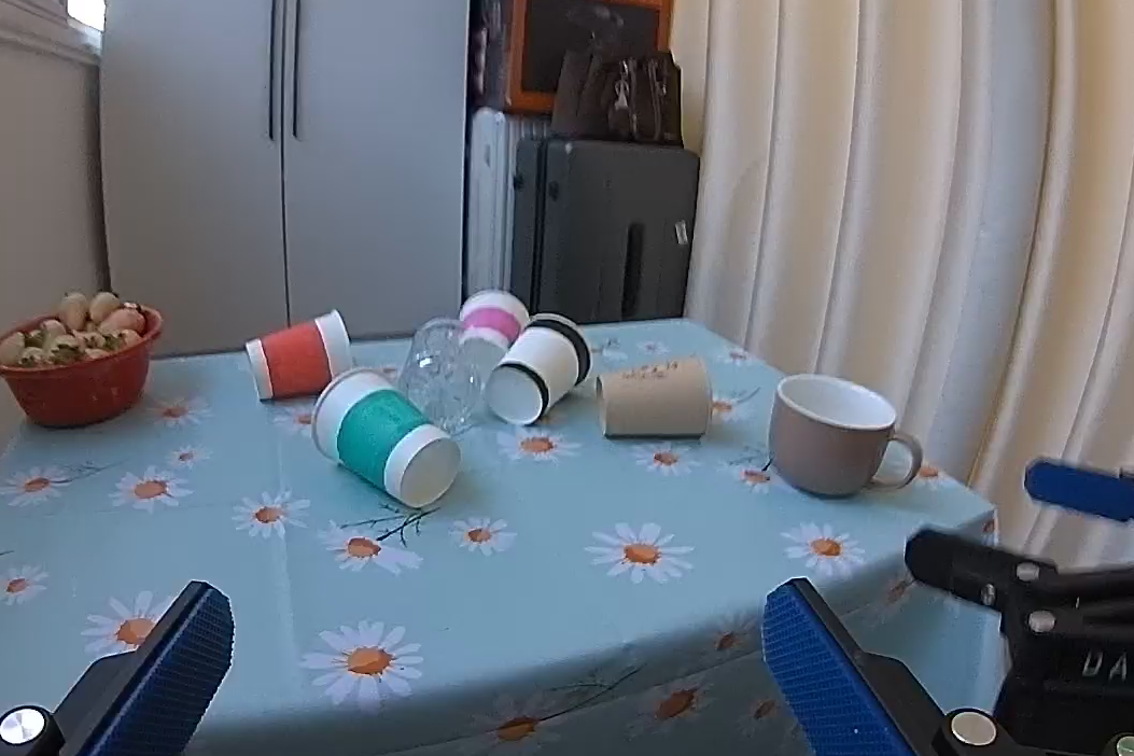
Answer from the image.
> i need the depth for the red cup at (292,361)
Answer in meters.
0.583 meters
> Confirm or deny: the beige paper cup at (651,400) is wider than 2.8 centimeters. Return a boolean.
true
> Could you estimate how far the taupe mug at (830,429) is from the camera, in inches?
17.4 inches
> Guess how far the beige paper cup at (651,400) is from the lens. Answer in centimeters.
53.7 centimeters
